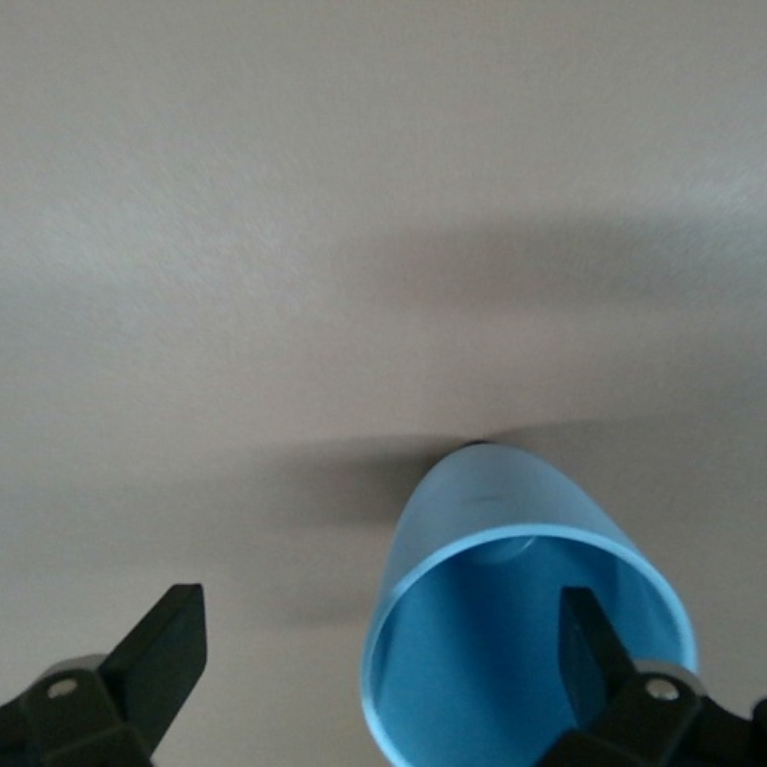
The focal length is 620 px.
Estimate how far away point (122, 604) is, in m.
0.241
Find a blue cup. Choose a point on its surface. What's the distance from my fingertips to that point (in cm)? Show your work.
Where the fingertips would meet: at (381, 624), depth ≈ 16.4 cm
Blue cup: at (459, 678), depth ≈ 18.0 cm
Ahead = object depth - fingertip depth = 18.0 - 16.4 = 1.6 cm
Right of the fingertips ≈ 2.2 cm
Down from the fingertips ≈ 2.2 cm
Straight-line distance = sqrt(ahead^2 + right^2 + down^2) = sqrt(1.6^2 + 2.2^2 + 2.2^2) = 3.5 cm
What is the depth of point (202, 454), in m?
0.229
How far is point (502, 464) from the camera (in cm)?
19.9
